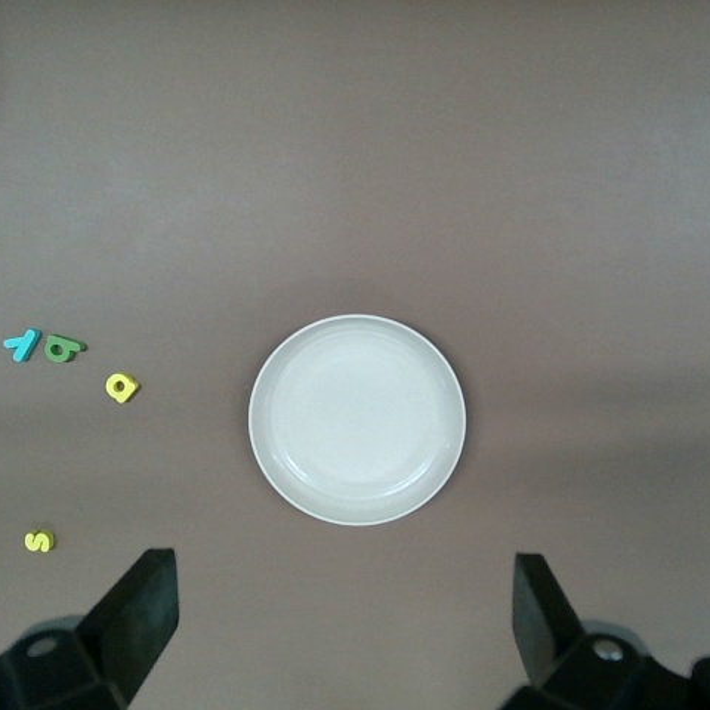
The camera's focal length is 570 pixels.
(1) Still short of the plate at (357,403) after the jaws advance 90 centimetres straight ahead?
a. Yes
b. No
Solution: b
